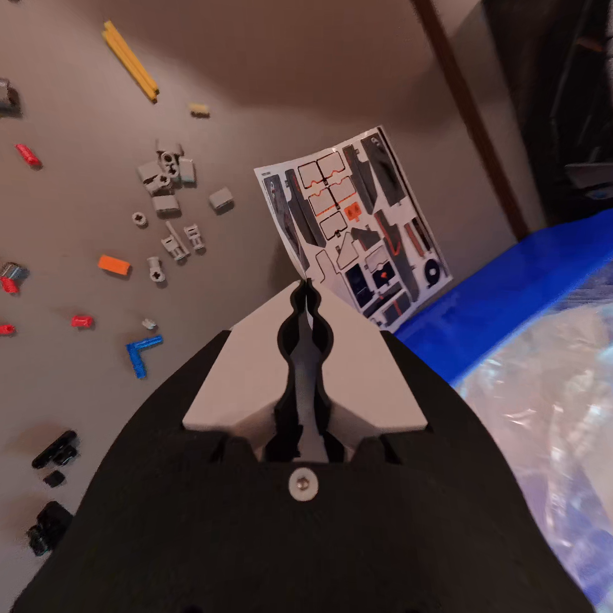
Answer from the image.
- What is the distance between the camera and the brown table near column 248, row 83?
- approximately 18.2cm
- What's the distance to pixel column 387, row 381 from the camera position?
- approximately 7.5cm
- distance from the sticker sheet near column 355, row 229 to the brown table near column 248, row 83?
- approximately 12.8cm
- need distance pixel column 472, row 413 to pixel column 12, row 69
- approximately 27.5cm
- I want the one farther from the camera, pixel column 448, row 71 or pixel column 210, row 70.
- pixel column 448, row 71
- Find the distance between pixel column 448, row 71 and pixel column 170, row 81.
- approximately 23.2cm
